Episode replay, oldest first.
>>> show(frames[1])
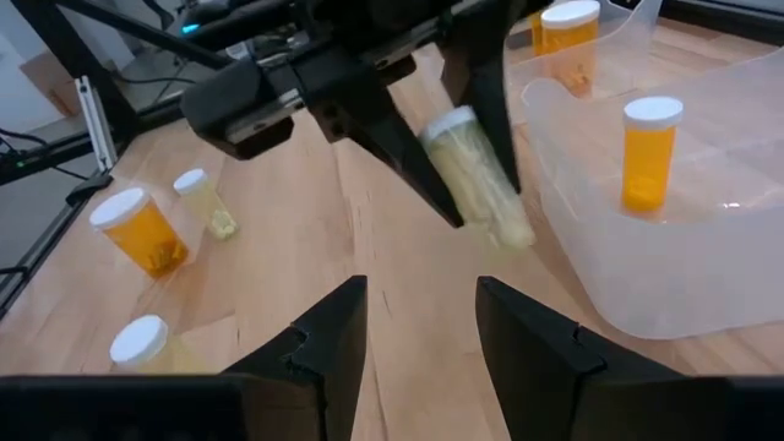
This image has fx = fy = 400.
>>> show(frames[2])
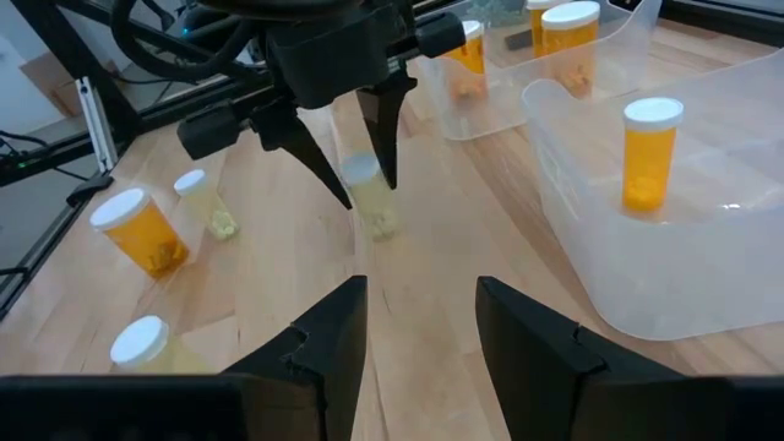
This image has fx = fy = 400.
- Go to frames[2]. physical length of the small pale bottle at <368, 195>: 6.7 cm
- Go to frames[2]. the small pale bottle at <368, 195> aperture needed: 2.6 cm
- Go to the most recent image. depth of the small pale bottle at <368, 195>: 26.6 cm
